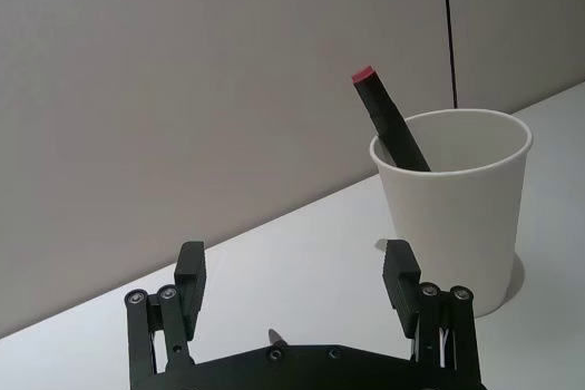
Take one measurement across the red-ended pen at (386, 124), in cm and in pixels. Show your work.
Real size ~ 1.7 cm
Edge pixels: (376, 130), (401, 117)
Size in pixels = sqrt((401 - 376)**2 + (130 - 117)**2) = 28 px
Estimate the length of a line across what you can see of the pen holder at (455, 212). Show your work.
Real size ~ 7.3 cm
Edge pixels: (385, 197), (517, 218)
Size in pixels = sqrt((517 - 385)**2 + (218 - 197)**2) = 134 px
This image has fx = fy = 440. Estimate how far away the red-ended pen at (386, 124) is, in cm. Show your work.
Distance = focal length * real size / size in pixels = 440 * 1.7 / 28 = 26.7 cm
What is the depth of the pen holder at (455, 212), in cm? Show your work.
Distance = focal length * real size / size in pixels = 440 * 7.3 / 134 = 24.0 cm
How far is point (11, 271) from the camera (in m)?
0.36
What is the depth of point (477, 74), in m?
0.49
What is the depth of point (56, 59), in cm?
32.4
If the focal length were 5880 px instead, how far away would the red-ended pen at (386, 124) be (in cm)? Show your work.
Distance = focal length * real size / size in pixels = 5880 * 1.7 / 28 = 357.0 cm
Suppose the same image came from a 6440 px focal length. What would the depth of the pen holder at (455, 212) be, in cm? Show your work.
Distance = focal length * real size / size in pixels = 6440 * 7.3 / 134 = 350.8 cm
